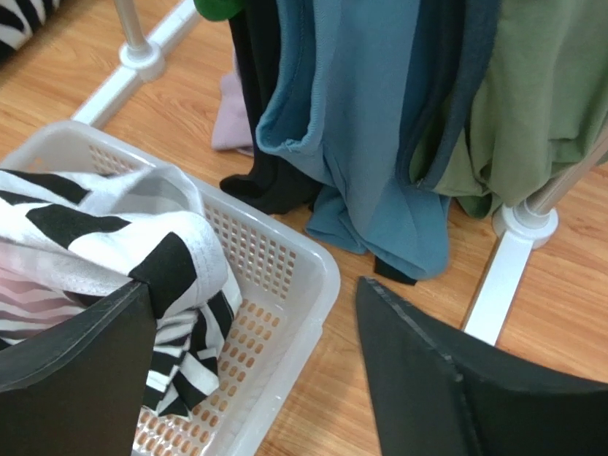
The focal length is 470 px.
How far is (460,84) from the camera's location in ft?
1.024

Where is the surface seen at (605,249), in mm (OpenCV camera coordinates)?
(319, 23, 532)

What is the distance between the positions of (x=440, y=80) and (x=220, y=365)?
1.042ft

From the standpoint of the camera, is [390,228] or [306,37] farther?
[390,228]

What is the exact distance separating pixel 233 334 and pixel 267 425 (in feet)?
0.467

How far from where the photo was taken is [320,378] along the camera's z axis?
1.502 ft

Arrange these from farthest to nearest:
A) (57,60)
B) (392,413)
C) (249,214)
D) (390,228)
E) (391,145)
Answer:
(57,60), (390,228), (249,214), (391,145), (392,413)

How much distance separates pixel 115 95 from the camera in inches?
23.53

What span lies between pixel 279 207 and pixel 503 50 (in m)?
0.231

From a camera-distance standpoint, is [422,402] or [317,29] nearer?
[422,402]

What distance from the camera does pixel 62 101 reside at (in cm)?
61.5

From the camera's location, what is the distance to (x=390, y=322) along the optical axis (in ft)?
0.360

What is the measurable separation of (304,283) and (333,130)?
0.145 metres

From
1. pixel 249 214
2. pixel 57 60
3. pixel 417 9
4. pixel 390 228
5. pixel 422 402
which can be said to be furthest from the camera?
pixel 57 60

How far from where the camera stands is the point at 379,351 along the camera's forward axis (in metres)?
0.119

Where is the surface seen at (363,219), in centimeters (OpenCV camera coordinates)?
(5.4, -0.8, 44.7)

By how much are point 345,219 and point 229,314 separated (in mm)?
154

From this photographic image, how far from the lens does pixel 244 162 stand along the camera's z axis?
0.574 meters

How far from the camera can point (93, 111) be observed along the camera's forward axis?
583 millimetres

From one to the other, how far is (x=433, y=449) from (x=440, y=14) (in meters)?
0.262

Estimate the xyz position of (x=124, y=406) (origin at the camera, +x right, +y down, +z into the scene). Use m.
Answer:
(-0.044, 0.043, 0.109)

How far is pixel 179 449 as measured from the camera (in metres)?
0.419

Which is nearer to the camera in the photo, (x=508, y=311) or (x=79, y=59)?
(x=508, y=311)
